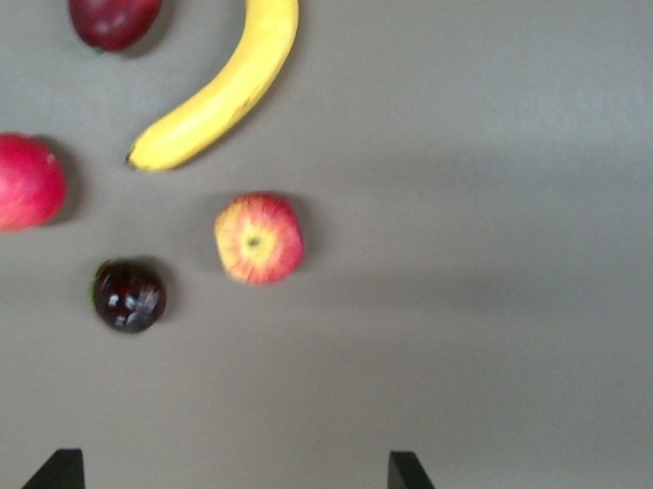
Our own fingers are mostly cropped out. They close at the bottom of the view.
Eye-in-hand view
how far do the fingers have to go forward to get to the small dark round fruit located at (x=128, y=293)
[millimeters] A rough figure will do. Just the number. 244
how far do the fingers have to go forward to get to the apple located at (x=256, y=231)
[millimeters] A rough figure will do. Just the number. 215
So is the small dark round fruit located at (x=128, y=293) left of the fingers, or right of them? left
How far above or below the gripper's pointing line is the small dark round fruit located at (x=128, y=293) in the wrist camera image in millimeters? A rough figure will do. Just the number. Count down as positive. -32
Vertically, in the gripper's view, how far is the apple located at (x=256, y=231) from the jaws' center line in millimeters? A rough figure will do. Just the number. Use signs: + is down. -81
